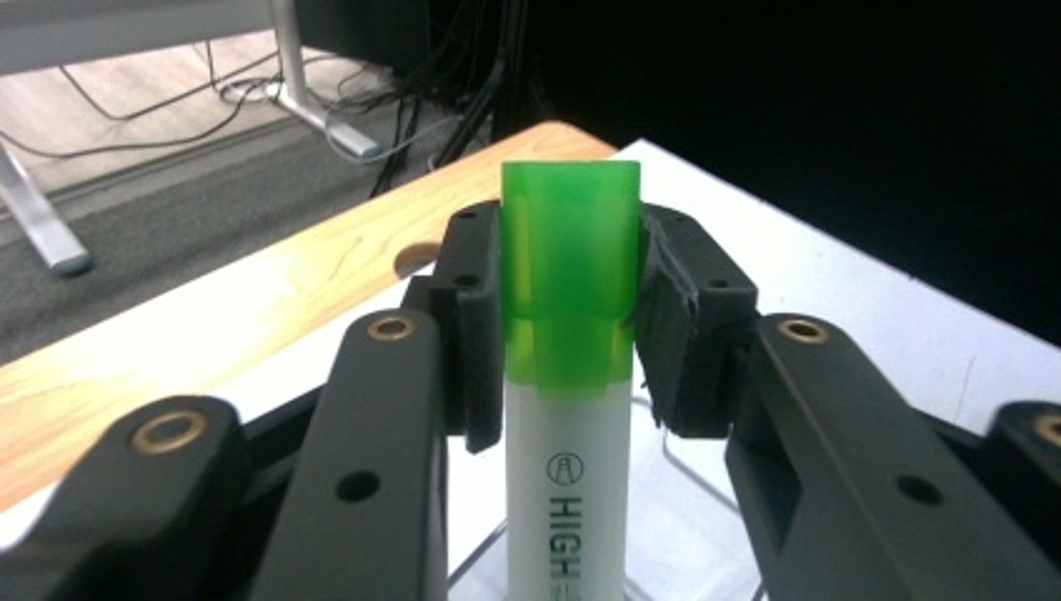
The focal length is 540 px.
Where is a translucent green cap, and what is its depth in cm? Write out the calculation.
Location: (569, 201)
Edge pixels: (571, 164), (571, 396)
Apparent size = 396 - 164 = 232 px
Actual size ≈ 4.4 cm
Distance = focal length × actual size / apparent size = 540 × 4.4 / 232 = 10.2 cm
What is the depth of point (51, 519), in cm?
4.9
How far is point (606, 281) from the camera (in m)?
0.102
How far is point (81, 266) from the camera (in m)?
1.102
